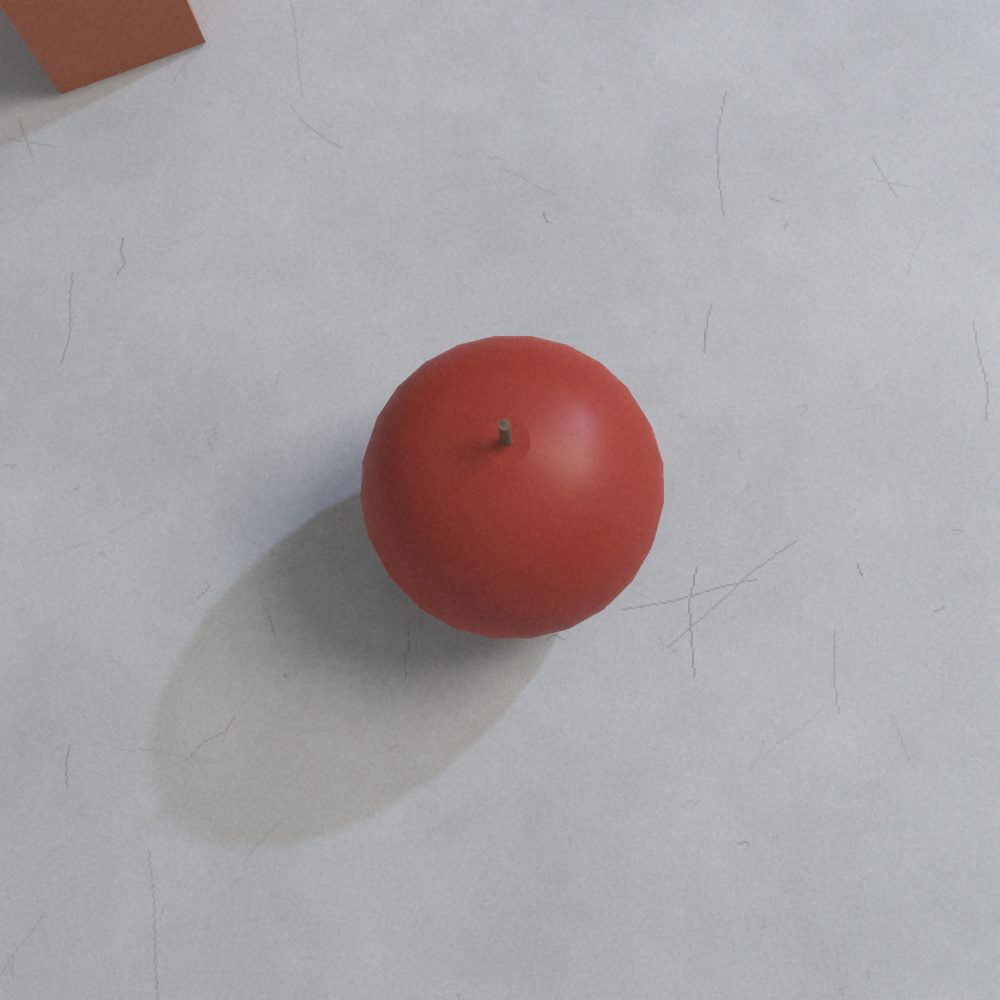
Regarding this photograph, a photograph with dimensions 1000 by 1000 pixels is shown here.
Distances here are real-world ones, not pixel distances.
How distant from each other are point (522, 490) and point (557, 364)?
0.102ft

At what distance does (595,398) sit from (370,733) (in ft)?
0.342

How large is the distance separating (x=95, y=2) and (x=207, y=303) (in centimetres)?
8.8

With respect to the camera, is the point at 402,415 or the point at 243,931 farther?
the point at 243,931

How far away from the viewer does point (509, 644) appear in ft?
0.927

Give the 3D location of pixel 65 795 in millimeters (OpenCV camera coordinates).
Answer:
(-108, 74, 277)

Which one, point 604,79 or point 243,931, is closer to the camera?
point 243,931

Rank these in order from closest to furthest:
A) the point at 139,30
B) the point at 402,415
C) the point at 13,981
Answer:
the point at 402,415 < the point at 13,981 < the point at 139,30

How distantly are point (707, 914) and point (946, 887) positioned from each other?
56 millimetres

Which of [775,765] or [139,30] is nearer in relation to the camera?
[775,765]

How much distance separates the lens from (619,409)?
240mm

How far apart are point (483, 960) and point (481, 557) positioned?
10.2 centimetres

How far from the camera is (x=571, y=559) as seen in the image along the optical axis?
0.760 ft

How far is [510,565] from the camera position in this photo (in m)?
0.230

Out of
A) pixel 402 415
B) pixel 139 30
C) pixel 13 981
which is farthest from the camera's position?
pixel 139 30

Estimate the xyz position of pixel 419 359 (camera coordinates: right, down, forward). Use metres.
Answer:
(-0.022, -0.039, 0.306)

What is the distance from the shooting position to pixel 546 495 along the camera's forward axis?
22.7 centimetres

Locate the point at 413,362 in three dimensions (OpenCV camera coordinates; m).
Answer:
(-0.024, -0.038, 0.306)

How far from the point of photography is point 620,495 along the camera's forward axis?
0.767 ft

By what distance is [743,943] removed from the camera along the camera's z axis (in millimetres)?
260

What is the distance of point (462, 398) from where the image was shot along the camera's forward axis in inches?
9.22

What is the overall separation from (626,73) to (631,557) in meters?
0.164

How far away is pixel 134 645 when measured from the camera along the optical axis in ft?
0.942
